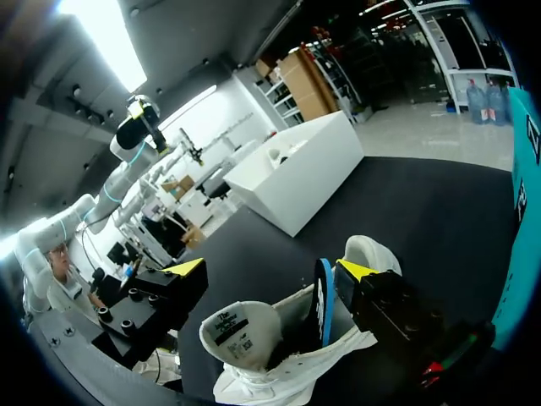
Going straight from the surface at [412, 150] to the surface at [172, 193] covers 4.52 meters.
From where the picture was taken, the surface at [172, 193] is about 3.80 meters away.
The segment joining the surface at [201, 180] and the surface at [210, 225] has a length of 1.00 meters.
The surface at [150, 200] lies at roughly 1.47 meters from the camera.
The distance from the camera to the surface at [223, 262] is 0.48 meters.
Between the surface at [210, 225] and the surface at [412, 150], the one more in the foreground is the surface at [412, 150].
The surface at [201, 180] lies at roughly 3.01 meters from the camera.
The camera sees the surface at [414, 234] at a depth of 0.20 meters.
